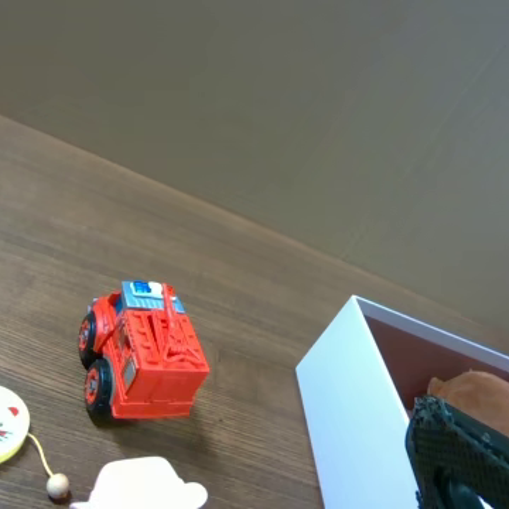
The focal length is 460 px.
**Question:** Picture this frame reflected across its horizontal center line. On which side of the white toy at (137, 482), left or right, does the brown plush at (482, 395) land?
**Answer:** Right

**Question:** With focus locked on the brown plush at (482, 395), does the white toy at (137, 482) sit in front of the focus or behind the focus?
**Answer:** In front of the focus

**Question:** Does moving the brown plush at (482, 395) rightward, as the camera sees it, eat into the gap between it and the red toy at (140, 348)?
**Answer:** No

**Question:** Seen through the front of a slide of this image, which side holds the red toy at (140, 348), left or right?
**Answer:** Left

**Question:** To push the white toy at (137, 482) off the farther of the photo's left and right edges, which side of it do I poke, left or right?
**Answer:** Left

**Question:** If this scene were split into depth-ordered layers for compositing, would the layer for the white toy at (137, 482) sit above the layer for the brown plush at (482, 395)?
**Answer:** Yes

